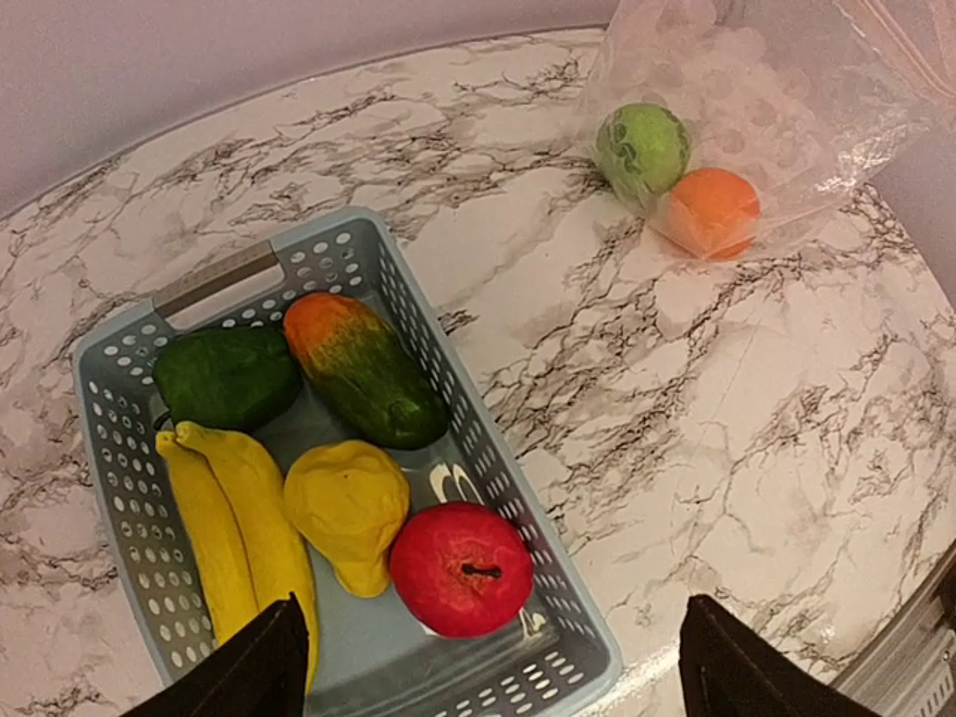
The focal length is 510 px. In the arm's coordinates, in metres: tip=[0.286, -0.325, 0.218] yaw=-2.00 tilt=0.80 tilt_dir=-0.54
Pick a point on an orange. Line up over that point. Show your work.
Orange: at (711, 212)
Spot straight below the gripper: (458, 586)
Gap right in the image ≈ 0.181 m
Gap up in the image ≈ 0.240 m
Image right, in the arm's axes = (cos(yaw), sin(yaw)) = (cos(-2.00), sin(-2.00)) = (-0.416, -0.909)
Image up, in the arm's axes = (-sin(yaw), cos(yaw)) = (0.909, -0.416)
Move = gap right · image right + gap up · image up = 0.181 · (-0.416, -0.909) + 0.240 · (0.909, -0.416) = (0.143, -0.264) m
New position = tip + move = (0.286, -0.325) + (0.143, -0.264) = (0.429, -0.589) m
Distance to move = √(0.143² + (-0.264)²) = 0.300 m
Lined up to begin with (within 0.02 m)? 0.300 ≥ 0.02, so no
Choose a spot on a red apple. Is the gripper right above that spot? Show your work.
Red apple: at (463, 571)
Spot straight below the gripper: (458, 586)
Gap right in the image ≈ 0.003 m
Gap up in the image ≈ 0.008 m
Image right, in the arm's axes = (cos(yaw), sin(yaw)) = (cos(-2.00), sin(-2.00)) = (-0.416, -0.909)
Image up, in the arm's axes = (-sin(yaw), cos(yaw)) = (0.909, -0.416)
Move = gap right · image right + gap up · image up = 0.003 · (-0.416, -0.909) + 0.008 · (0.909, -0.416) = (0.006, -0.006) m
New position = tip + move = (0.286, -0.325) + (0.006, -0.006) = (0.292, -0.331) m
Distance to move = √(0.006² + (-0.006)²) = 0.008 m
Lined up (within 0.02 m)? 0.008 < 0.02, so yes
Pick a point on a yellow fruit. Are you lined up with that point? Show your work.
Yellow fruit: at (347, 489)
Spot straight below the gripper: (458, 586)
Gap right in the image ≈ -0.056 m
Gap up in the image ≈ 0.047 m
Image right, in the arm's axes = (cos(yaw), sin(yaw)) = (cos(-2.00), sin(-2.00)) = (-0.416, -0.909)
Image up, in the arm's axes = (-sin(yaw), cos(yaw)) = (0.909, -0.416)
Move = gap right · image right + gap up · image up = -0.056 · (-0.416, -0.909) + 0.047 · (0.909, -0.416) = (0.066, 0.031) m
New position = tip + move = (0.286, -0.325) + (0.066, 0.031) = (0.352, -0.294) m
Distance to move = √(0.066² + 0.031²) = 0.073 m
Lined up (within 0.02 m)? 0.073 ≥ 0.02, so no
